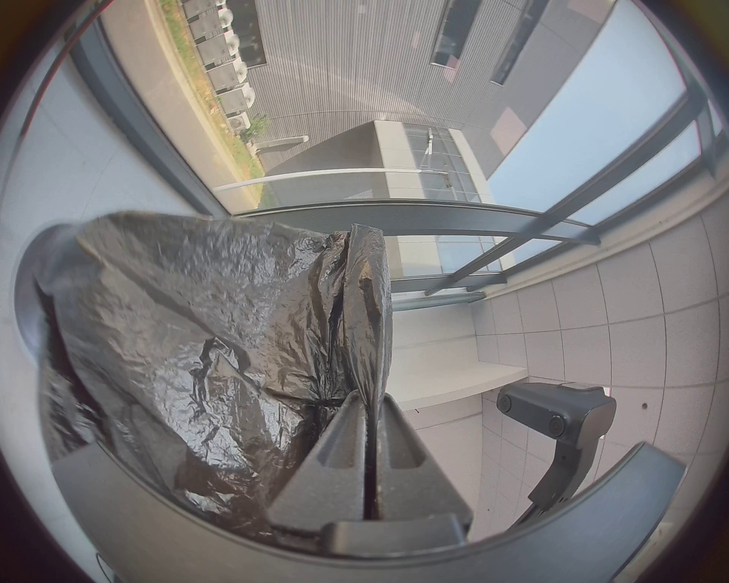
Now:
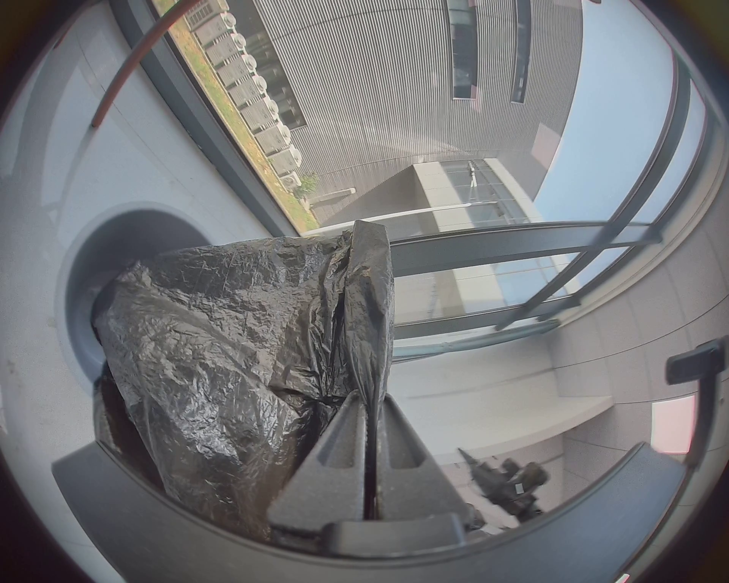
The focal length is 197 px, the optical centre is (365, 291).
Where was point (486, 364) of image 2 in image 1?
[413, 326]
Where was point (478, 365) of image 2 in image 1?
[405, 326]
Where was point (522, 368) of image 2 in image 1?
[446, 332]
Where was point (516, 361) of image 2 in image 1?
[442, 325]
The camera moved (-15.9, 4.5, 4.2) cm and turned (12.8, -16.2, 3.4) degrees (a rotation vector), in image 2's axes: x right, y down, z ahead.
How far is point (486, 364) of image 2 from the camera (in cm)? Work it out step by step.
Match in image 1: (413, 326)
Lens distortion: too large to triangulate
Depth ≈ 260.8 cm
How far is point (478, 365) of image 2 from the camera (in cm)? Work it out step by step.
Match in image 1: (405, 326)
Lens distortion: too large to triangulate
Depth ≈ 262.8 cm
